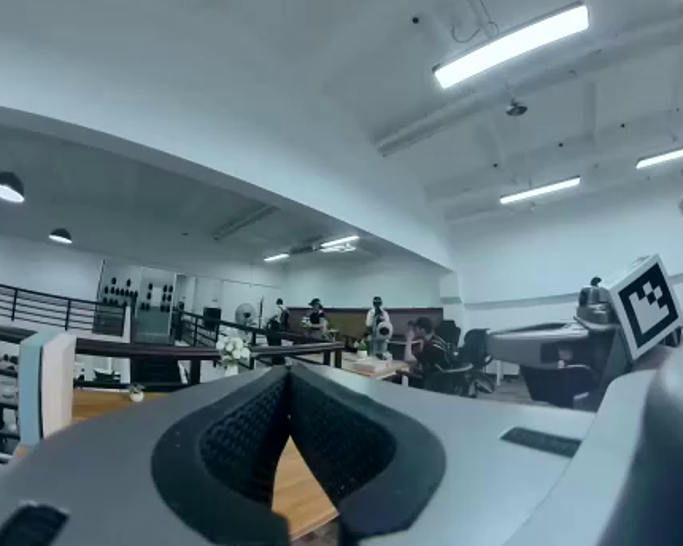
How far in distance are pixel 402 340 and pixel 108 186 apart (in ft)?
22.157

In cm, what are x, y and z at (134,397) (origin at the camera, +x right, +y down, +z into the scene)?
(-88.0, 59.7, 76.3)

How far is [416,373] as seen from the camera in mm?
2454

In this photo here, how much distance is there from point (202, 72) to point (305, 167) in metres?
1.173

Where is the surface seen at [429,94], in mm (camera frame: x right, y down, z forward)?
(1114, -1994, 2356)

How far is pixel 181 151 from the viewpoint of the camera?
113.7 centimetres

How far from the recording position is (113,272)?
457.2 cm

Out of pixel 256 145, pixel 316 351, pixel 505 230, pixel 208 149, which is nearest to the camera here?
pixel 208 149

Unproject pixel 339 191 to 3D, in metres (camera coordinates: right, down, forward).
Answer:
(-0.005, -0.800, 2.290)

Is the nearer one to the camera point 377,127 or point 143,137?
point 143,137

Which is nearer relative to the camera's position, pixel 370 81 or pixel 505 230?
pixel 370 81

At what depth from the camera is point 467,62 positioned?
4.216ft

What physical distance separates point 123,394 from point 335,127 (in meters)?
2.947

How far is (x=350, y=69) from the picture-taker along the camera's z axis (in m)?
2.039

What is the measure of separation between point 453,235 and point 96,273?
8.188 m

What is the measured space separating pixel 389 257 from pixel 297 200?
4241 mm

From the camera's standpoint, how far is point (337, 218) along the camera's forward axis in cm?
221.2

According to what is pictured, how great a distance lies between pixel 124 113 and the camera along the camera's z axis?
0.848 m

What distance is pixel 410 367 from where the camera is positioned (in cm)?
255.5

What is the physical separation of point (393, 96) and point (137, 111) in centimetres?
260.6

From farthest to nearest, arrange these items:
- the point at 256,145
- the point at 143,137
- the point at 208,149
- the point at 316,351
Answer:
the point at 316,351 → the point at 256,145 → the point at 208,149 → the point at 143,137

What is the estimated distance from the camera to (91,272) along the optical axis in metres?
3.742
